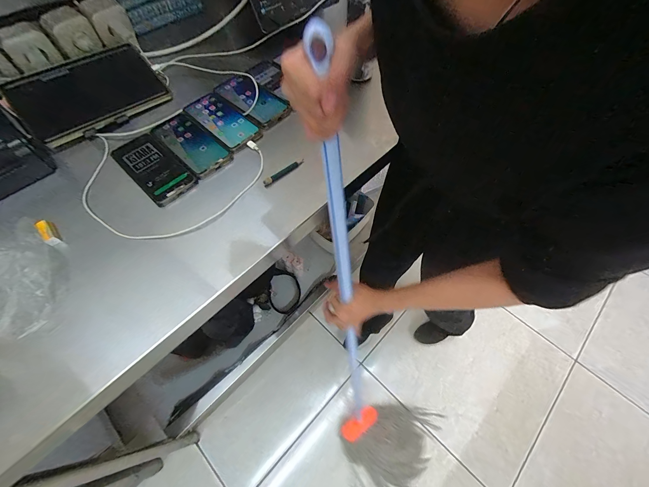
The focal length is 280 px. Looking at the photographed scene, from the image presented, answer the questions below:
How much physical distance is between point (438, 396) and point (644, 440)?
78.8 cm

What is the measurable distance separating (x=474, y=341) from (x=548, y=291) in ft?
3.367

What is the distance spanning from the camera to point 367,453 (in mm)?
949

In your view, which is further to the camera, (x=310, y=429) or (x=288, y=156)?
(x=310, y=429)

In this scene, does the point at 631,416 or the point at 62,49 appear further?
the point at 631,416

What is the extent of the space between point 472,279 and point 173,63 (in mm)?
787

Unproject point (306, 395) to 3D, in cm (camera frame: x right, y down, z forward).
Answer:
(-6.8, 58.3, 106.0)

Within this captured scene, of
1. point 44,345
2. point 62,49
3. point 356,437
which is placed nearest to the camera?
point 44,345

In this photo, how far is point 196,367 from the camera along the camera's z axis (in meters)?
0.892

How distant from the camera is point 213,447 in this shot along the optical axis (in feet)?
3.167

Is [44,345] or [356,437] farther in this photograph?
[356,437]

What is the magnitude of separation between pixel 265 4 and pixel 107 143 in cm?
46.1

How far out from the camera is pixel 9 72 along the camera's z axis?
1.868ft

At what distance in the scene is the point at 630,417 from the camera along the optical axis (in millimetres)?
1057

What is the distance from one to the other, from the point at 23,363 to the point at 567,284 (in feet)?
2.071

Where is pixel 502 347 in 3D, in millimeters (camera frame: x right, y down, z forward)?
(730, 427, 1127)

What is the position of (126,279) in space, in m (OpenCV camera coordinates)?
(-0.354, 0.065, 0.492)

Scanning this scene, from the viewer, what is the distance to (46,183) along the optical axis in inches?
18.91

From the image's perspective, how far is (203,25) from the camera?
2.627 ft

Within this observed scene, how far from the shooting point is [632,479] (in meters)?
0.968

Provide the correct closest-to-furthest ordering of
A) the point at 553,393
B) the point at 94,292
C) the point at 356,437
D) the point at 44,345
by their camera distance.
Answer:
the point at 44,345 < the point at 94,292 < the point at 356,437 < the point at 553,393

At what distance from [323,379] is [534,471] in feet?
2.534

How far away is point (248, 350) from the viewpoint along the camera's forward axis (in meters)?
0.953
